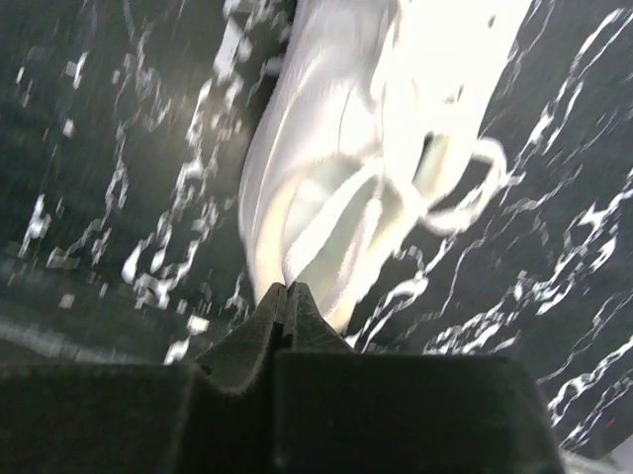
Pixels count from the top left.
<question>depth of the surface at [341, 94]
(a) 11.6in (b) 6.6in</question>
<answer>b</answer>
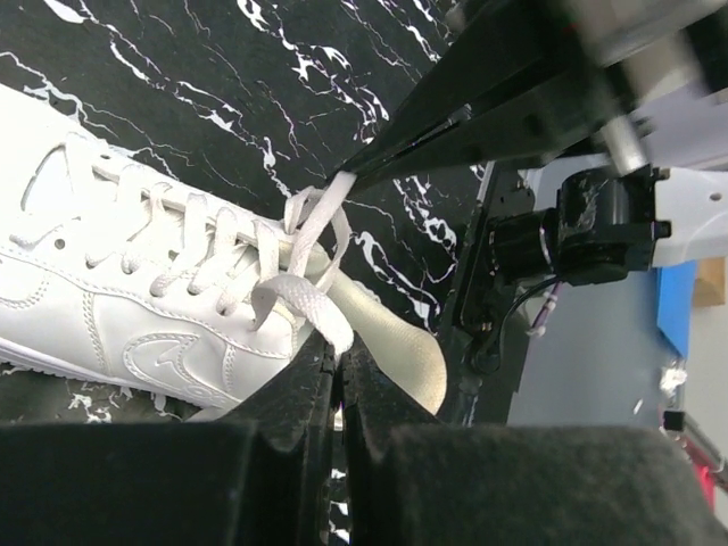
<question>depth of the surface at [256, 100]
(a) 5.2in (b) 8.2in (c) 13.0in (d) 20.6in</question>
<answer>c</answer>
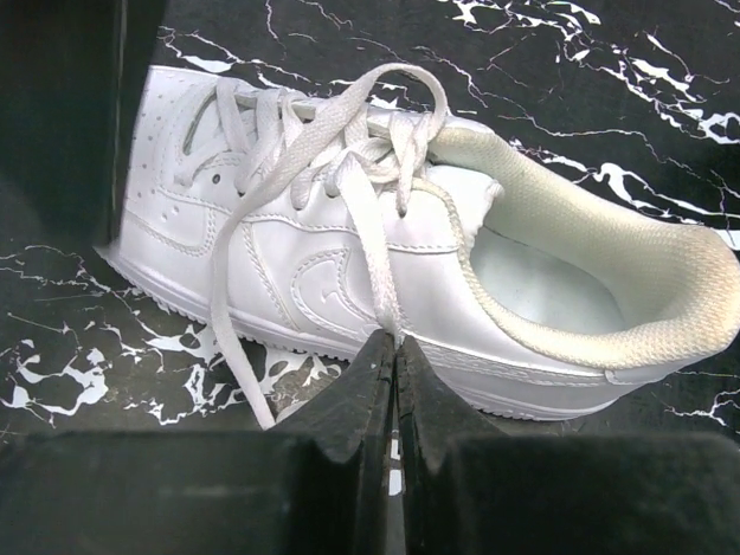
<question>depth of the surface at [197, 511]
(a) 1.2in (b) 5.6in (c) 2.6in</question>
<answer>a</answer>
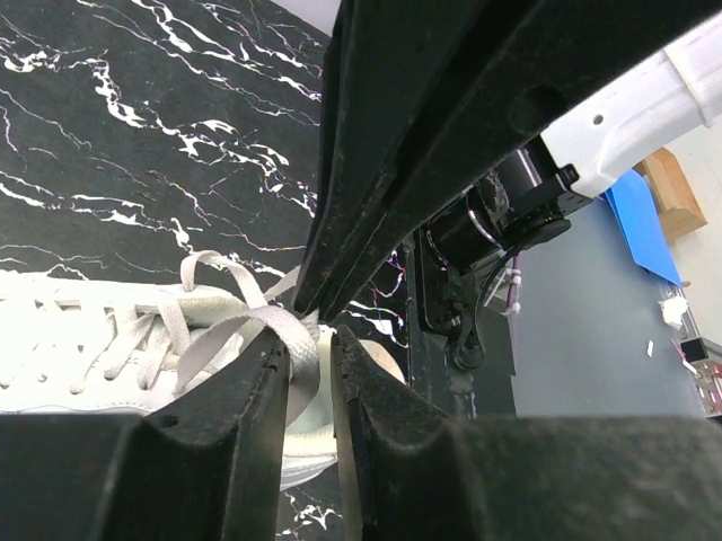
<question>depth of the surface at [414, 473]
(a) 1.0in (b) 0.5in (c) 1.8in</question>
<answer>c</answer>
